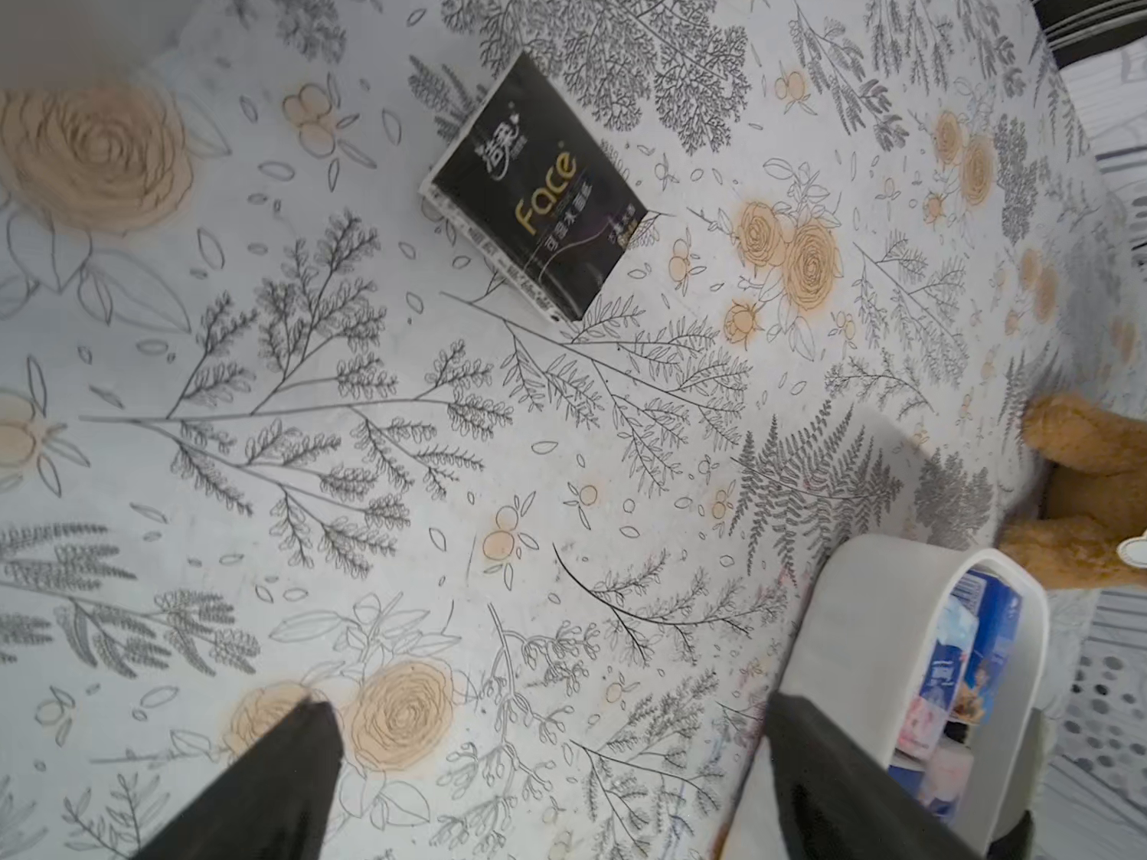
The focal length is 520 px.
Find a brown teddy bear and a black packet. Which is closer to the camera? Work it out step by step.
Brown teddy bear: at (1138, 474), depth ≈ 37.4 cm
Black packet: at (525, 184), depth ≈ 15.8 cm
Comparison: 15.8 < 37.4
Closer to the camera: black packet
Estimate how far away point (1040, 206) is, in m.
0.380
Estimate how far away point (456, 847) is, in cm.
20.5
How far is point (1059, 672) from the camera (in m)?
0.557
